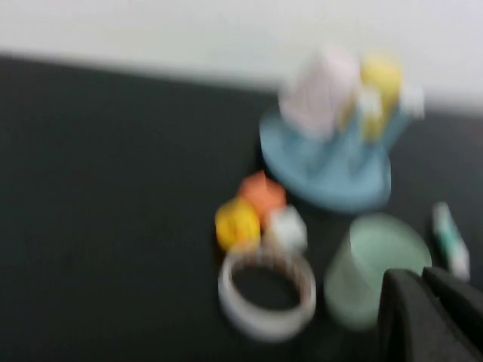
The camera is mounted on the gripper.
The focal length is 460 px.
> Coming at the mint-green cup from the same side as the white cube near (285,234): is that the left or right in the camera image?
left
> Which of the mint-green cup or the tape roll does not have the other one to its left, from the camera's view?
the tape roll
